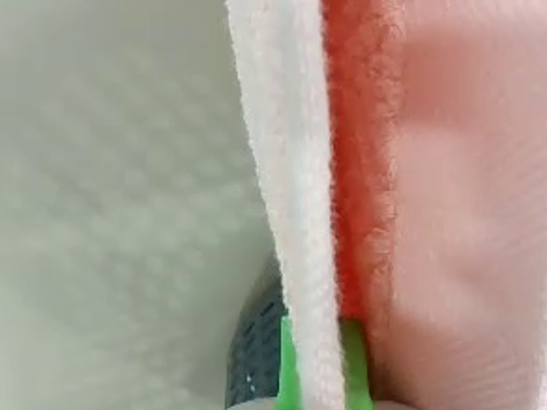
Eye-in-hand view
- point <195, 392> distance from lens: 54.8 cm.
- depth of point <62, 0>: 42.7 cm.
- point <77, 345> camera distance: 51.8 cm.
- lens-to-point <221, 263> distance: 51.0 cm.
